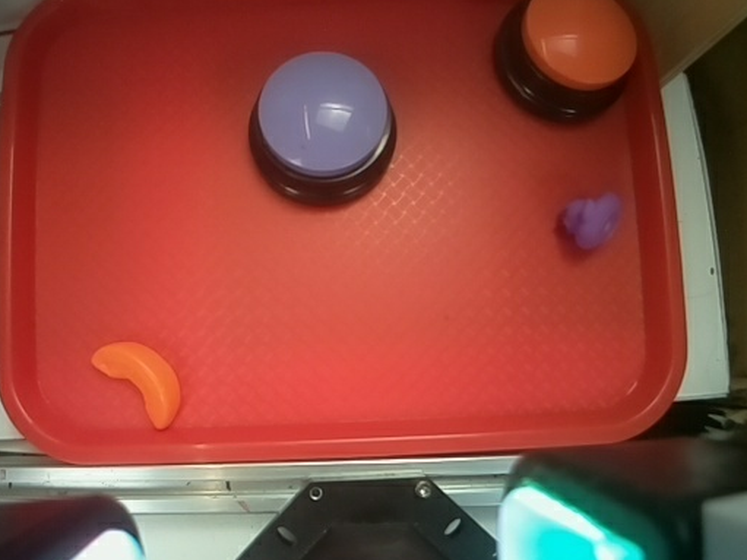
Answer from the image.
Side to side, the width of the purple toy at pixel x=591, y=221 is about four centimetres.
